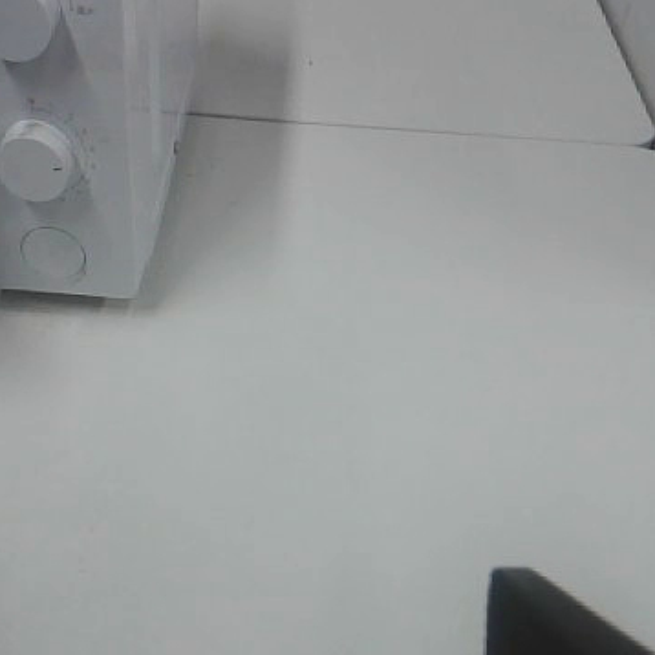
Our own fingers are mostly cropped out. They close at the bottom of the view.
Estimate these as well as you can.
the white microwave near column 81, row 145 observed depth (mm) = 453
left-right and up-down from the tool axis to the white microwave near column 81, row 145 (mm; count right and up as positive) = [-64, +29]
